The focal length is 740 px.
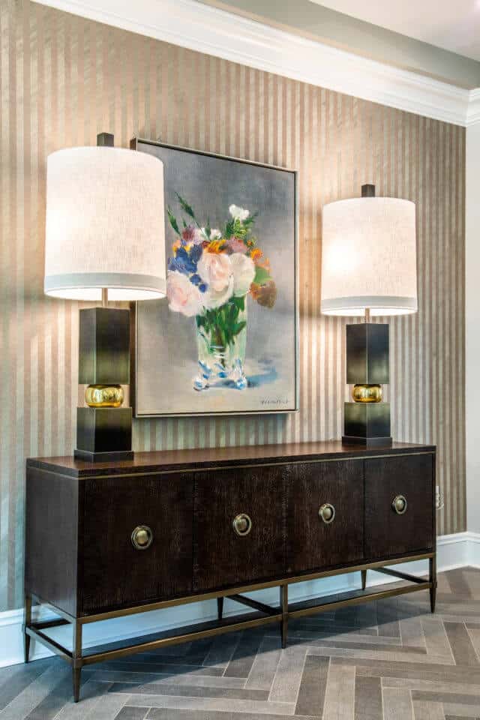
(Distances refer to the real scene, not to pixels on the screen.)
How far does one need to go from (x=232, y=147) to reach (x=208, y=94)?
9.2 inches

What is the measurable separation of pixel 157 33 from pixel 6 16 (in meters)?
0.60

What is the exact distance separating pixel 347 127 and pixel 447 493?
6.45 feet

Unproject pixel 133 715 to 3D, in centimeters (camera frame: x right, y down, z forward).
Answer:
(-31, 104, 217)

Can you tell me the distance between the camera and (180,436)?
2.95 metres

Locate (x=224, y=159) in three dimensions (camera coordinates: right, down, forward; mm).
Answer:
(-64, -829, 3053)

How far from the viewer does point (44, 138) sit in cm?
264

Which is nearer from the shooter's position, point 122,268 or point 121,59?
point 122,268

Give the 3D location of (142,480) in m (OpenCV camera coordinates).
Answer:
(-0.31, 0.38, 2.34)

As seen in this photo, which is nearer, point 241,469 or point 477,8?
point 241,469

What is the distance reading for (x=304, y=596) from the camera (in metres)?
3.28

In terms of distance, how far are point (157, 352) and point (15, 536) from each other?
2.76 ft

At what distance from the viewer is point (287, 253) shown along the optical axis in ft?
10.6

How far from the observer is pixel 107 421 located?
2.43 meters

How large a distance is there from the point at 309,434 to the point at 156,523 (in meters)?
1.17

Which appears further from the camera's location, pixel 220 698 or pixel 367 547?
pixel 367 547

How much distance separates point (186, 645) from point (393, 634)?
804mm

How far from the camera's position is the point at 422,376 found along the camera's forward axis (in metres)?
3.84

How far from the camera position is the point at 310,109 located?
3412mm

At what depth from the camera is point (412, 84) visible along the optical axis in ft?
12.3

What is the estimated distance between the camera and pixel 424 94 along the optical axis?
151 inches
